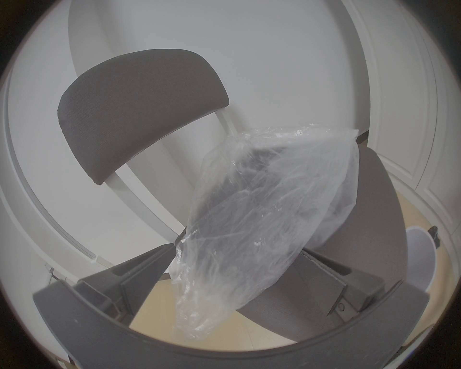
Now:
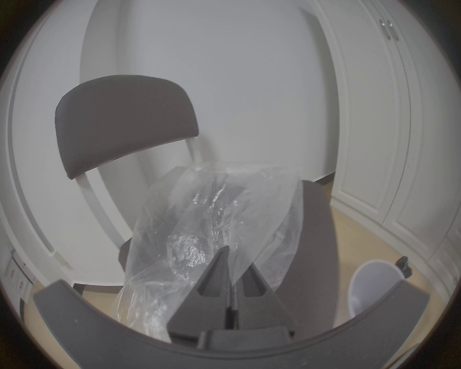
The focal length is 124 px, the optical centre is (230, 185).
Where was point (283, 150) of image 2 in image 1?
[313, 111]
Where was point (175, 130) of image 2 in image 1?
[205, 102]
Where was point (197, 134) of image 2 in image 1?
[227, 103]
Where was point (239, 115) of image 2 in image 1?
[264, 77]
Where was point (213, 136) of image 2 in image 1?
[240, 104]
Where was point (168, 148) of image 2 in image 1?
[193, 125]
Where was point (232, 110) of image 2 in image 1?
[255, 73]
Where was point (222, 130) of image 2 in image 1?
[249, 96]
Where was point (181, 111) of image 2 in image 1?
[206, 80]
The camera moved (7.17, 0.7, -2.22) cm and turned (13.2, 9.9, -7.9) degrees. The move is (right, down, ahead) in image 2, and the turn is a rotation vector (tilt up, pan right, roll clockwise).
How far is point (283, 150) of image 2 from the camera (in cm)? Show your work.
Same point in image 1: (313, 111)
Lens distortion: too large to triangulate
Depth by eye ≈ 70.3 cm
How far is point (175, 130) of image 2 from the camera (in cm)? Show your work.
Same point in image 1: (205, 102)
Lens distortion: too large to triangulate
Depth by eye ≈ 31.7 cm
